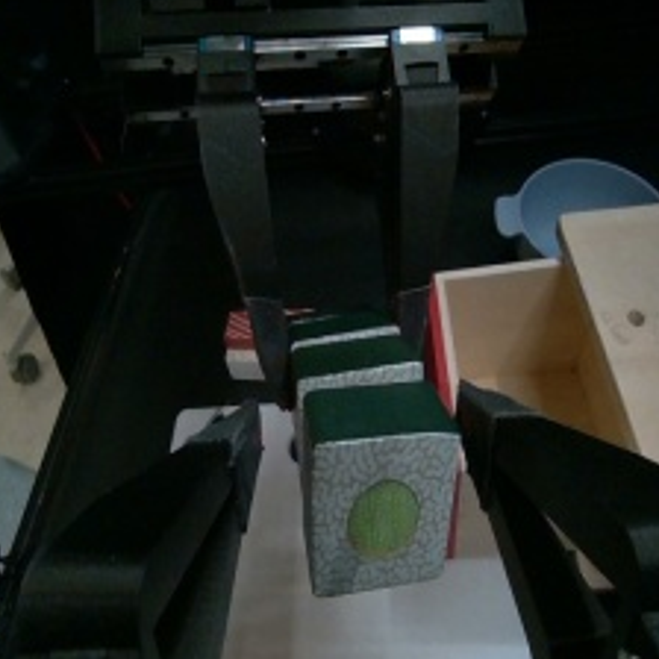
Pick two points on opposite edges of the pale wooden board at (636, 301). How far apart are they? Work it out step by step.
Real size ≈ 13.3 cm
Endpoints: (636, 210), (636, 442)
Apparent size = 442 - 210 = 232 px
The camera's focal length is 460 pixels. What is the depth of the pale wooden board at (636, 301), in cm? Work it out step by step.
Distance = focal length * real size / apparent size = 460 * 13.3 / 232 = 26.4 cm
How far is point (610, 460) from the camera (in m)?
0.095
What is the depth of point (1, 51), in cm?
56.9
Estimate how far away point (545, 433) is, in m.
0.107
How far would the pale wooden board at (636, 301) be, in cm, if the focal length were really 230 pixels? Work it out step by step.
Distance = focal length * real size / apparent size = 230 * 13.3 / 232 = 13.2 cm
